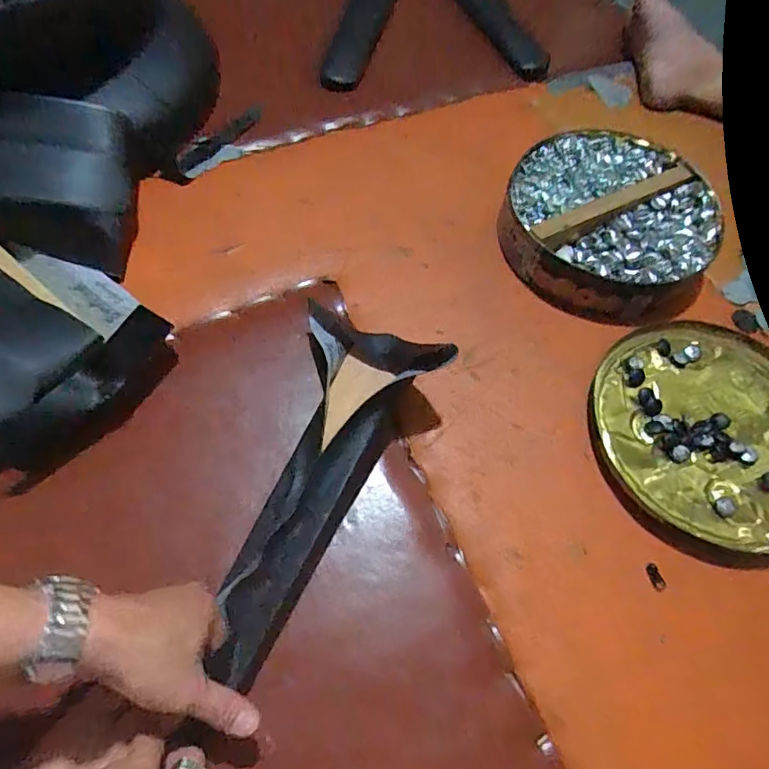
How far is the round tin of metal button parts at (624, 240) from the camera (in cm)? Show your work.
Opposite edges: (497, 227), (724, 227)
True size ~ 29.2 cm
Size in pixels = 724 - 497 = 227 px
Focal length ~ 520 px
Depth = focal length * true size / size in pixels = 520 * 29.2 / 227 = 66.9 cm
